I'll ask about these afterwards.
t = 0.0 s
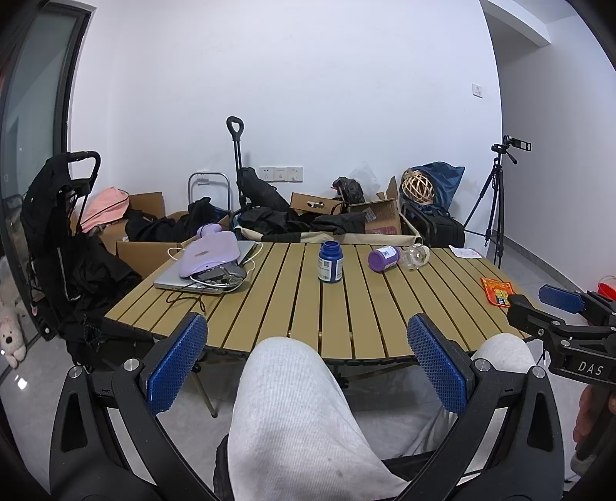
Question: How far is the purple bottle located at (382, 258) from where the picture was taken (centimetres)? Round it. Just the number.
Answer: 62

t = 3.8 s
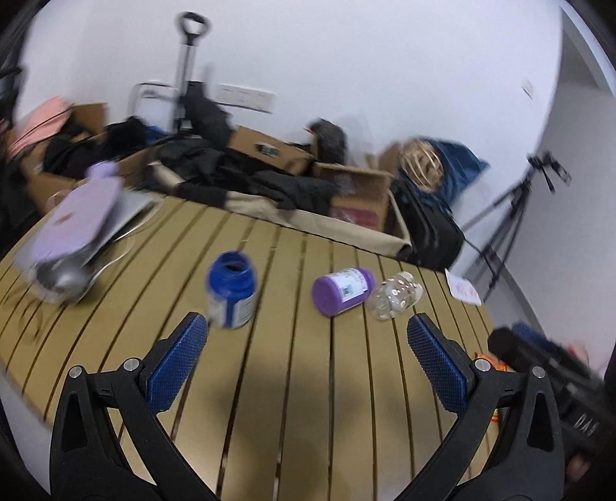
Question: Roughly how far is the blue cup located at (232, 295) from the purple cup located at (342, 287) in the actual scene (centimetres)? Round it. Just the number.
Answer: 15

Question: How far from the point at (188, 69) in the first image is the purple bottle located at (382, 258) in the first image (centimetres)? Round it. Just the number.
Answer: 157

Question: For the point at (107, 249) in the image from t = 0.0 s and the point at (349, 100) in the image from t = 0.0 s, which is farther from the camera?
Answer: point at (349, 100) in the image from t = 0.0 s

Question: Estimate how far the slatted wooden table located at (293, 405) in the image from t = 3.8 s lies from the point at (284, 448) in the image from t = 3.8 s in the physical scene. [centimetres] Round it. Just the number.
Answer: 6

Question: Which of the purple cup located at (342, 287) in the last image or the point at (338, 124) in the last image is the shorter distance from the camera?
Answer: purple cup located at (342, 287) in the last image

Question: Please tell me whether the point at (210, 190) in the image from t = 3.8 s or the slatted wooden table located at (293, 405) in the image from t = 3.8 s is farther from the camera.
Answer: point at (210, 190) in the image from t = 3.8 s

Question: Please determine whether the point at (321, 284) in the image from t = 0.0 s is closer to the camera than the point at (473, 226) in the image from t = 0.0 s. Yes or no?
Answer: Yes

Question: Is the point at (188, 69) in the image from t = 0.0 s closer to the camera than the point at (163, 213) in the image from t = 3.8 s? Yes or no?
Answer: No

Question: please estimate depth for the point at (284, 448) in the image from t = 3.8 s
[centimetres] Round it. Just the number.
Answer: 19

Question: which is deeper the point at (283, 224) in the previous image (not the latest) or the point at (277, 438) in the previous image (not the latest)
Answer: point at (283, 224) in the previous image (not the latest)

